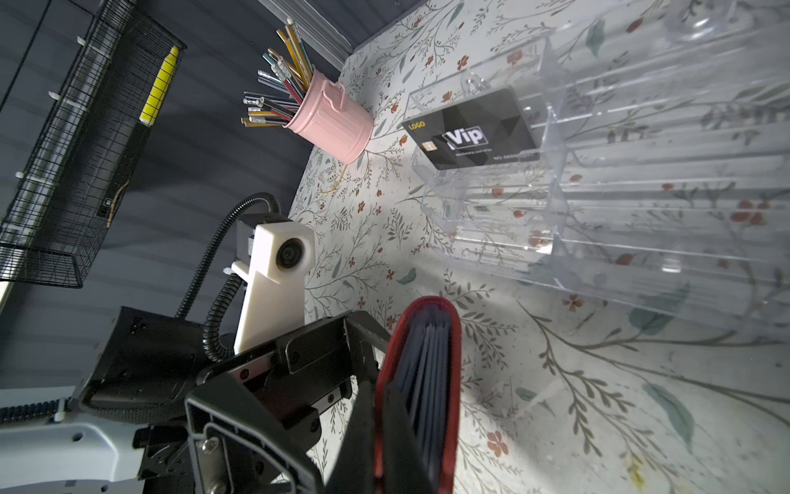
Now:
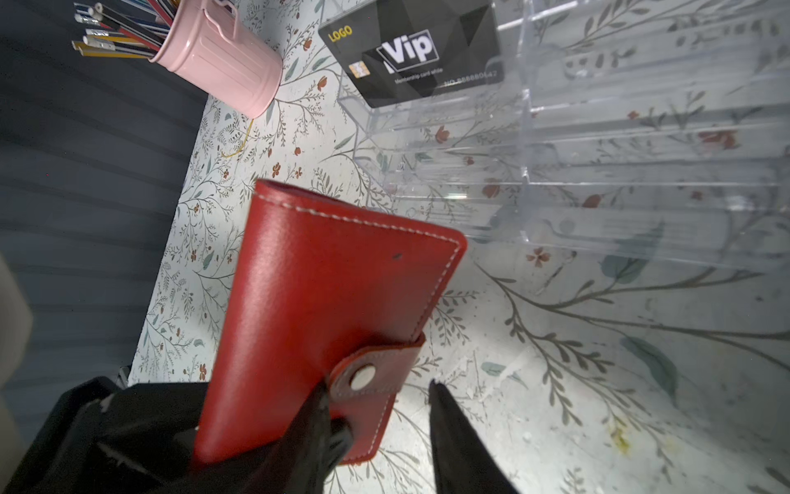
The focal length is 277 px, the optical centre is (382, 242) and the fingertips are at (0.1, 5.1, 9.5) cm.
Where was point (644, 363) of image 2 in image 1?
[663, 409]
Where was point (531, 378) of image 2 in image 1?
[559, 407]
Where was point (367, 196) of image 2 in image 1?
[431, 235]
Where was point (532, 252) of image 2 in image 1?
[567, 297]
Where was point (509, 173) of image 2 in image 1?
[552, 228]
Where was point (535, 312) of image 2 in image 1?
[567, 350]
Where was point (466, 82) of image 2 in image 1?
[511, 158]
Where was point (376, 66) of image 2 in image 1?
[441, 145]
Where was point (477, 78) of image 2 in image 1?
[518, 156]
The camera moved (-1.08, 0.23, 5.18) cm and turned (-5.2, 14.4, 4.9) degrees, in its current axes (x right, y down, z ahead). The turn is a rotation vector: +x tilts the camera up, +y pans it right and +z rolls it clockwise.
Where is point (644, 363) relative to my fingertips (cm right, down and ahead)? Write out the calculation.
In image 1: (663, 409)
Lens distortion: small
With the camera's turn undone = (663, 409) rotated by (5.2, -14.4, -4.9) degrees = (550, 334)
Shift in x = 550 - 644 = -94 px
Pixels from centre = 550 - 382 = 168 px
Depth = (focal length * move right - pixels from centre * move ahead) / shift = (277 * (-1.08) - 168 * 5.18) / (-94) = (-299.16 - 870.24) / (-94) = -1169.4 / (-94) = 12.4 cm
Right of the camera: about 11.8 cm
Down from the camera: about 5.1 cm
From the fingertips = (right, down, depth) - fingertips = (11.8, 5.1, 12.4) - (0.1, 5.1, 9.5) = (11.7, 0.0, 2.9) cm
Between the fingers? no
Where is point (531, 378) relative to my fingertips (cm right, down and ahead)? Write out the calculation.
In image 1: (559, 407)
Lens distortion: small
With the camera's turn undone = (559, 407) rotated by (5.2, -14.4, -4.9) degrees = (478, 348)
Shift in x = 478 - 531 = -53 px
Pixels from centre = 478 - 382 = 96 px
Depth = (focal length * move right - pixels from centre * move ahead) / shift = (277 * (-1.08) - 96 * 5.18) / (-53) = (-299.16 - 497.28) / (-53) = -796.44 / (-53) = 15.0 cm
Right of the camera: about 8.1 cm
Down from the camera: about 6.9 cm
From the fingertips = (right, down, depth) - fingertips = (8.1, 6.9, 15.0) - (0.1, 5.1, 9.5) = (8.0, 1.8, 5.5) cm
Between the fingers? no
